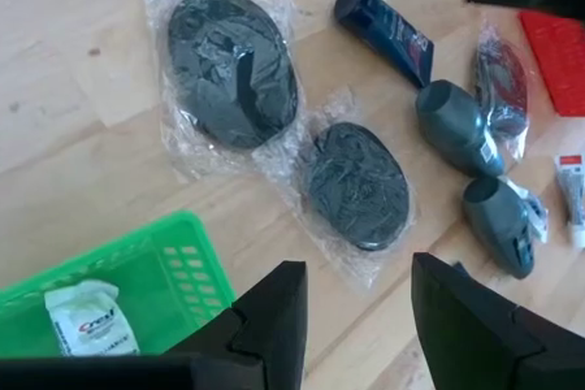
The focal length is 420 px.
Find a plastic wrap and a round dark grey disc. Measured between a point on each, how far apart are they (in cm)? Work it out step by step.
Plastic wrap: pixel (220, 29), depth ≈ 25.1 cm
Round dark grey disc: pixel (229, 53), depth ≈ 25.2 cm
Gap across the image ≈ 1.5 cm
Depth gap = 25.2 − 25.1 = 0.1 cm
Distance = √(gap across the image² + depth gap²) = √(1.5² + 0.1²) = 1.5 cm
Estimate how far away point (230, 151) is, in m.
0.26
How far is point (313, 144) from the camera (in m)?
0.28
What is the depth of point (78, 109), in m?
0.22
